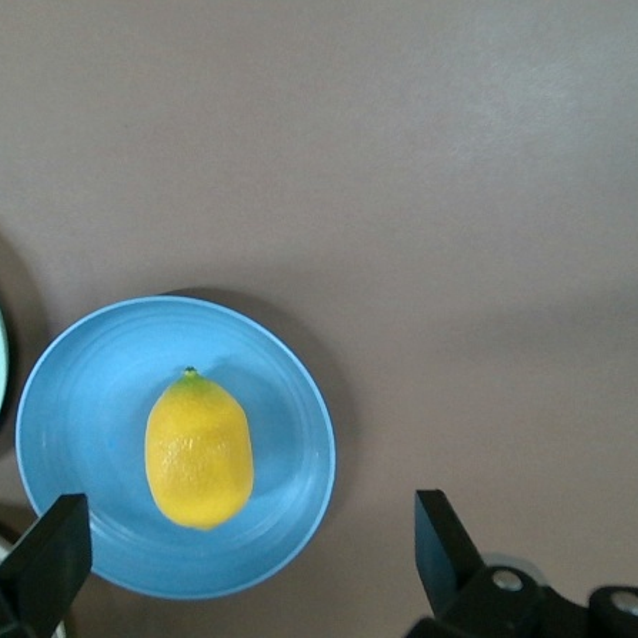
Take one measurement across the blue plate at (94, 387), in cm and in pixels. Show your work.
True size ≈ 19.3 cm
Opposite edges: (67, 329), (288, 562)
Size in the image = √((288 − 67)² + (562 − 329)²) = 321 px
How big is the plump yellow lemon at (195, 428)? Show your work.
True size ≈ 8.8 cm
Opposite edges: (191, 367), (204, 528)
Size in the image = √((204 − 191)² + (528 − 367)²) = 162 px
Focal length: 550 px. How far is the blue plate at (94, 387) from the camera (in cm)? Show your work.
Distance from the camera = focal length × true size ÷ size in the image = 550 × 19.3 ÷ 321 = 33.1 cm
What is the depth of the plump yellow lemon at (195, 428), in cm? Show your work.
Distance from the camera = focal length × true size ÷ size in the image = 550 × 8.8 ÷ 162 = 29.9 cm
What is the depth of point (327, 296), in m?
0.335
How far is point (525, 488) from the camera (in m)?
0.347
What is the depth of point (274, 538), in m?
0.344
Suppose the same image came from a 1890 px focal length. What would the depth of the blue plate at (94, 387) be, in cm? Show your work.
Distance from the camera = focal length × true size ÷ size in the image = 1890 × 19.3 ÷ 321 = 113.6 cm
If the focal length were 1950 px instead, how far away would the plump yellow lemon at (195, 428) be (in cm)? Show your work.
Distance from the camera = focal length × true size ÷ size in the image = 1950 × 8.8 ÷ 162 = 105.9 cm
